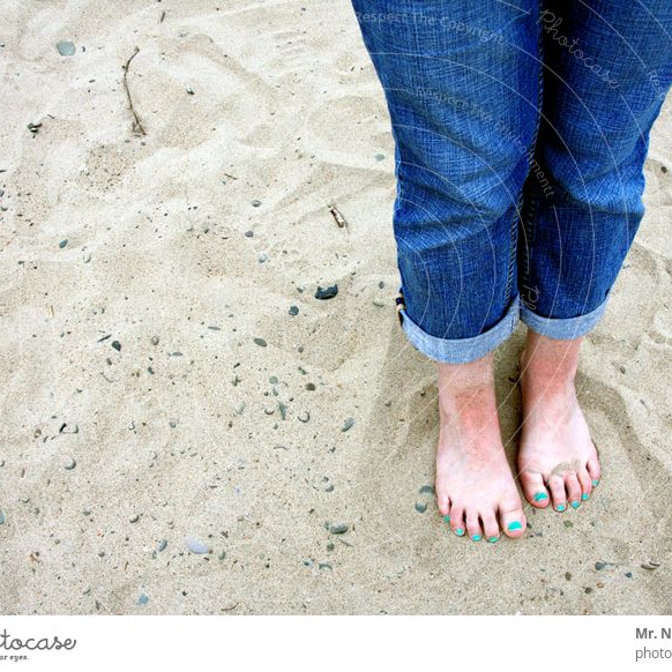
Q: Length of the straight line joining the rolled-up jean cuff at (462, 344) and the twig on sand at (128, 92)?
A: ~1.07 meters
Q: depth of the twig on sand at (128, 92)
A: ~2.00 meters
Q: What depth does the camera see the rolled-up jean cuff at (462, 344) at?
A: ~1.32 meters
